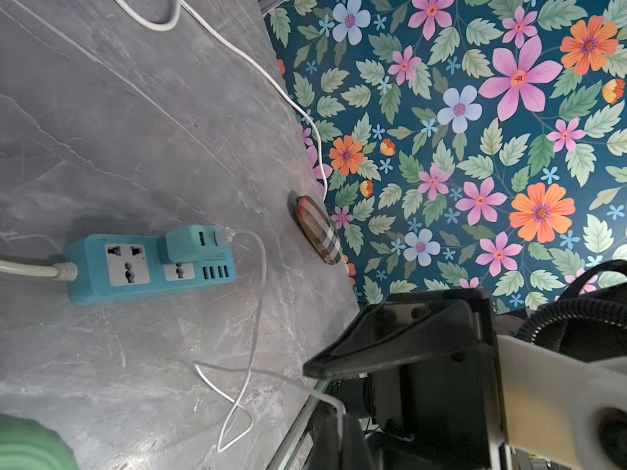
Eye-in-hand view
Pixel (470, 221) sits 71.8 centimetres from the camera.
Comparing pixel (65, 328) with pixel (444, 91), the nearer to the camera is pixel (65, 328).
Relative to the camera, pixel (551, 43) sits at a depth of 59.2 centimetres.
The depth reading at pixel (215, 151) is 48.3 centimetres.
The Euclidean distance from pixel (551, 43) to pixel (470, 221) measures 35.2 centimetres.
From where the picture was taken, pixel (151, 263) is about 31.2 centimetres away.
